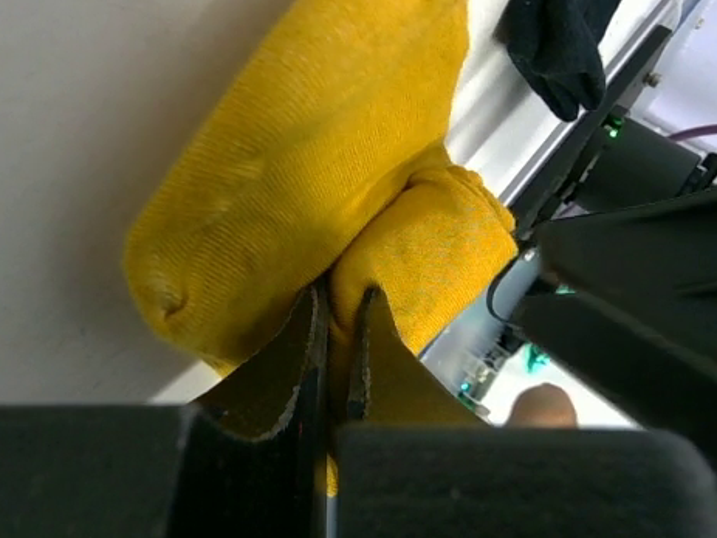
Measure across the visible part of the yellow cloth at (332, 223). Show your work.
Physical size ≈ 8.4 cm
Opposite edges: (224, 371), (467, 40)
Apparent size = √((467 - 224)² + (371 - 40)²) = 411 px
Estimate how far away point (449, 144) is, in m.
0.191
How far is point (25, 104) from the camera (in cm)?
6.5
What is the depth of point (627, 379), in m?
0.183
